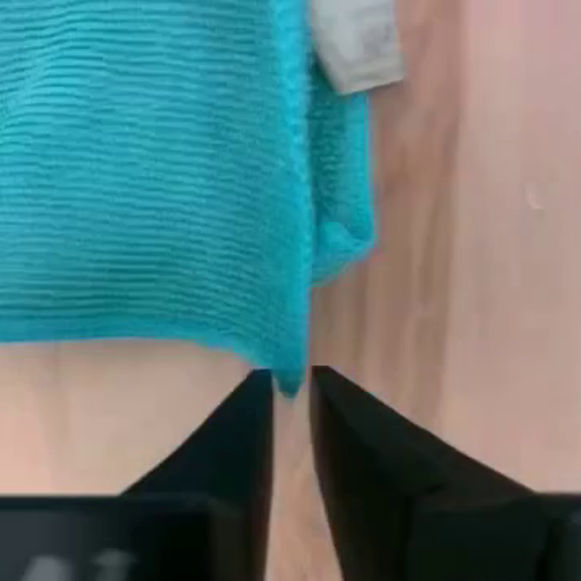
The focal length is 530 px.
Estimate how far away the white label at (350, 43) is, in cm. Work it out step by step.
Actual size ≈ 1.6 cm
Edges: (317, 48), (396, 37)
Apparent size = sqrt((396 - 317)^2 + (48 - 37)^2) = 80 px
Depth = focal length * actual size / apparent size = 530 * 1.6 / 80 = 10.6 cm
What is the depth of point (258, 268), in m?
0.12
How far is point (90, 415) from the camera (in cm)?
13.6
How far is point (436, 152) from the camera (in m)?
0.12
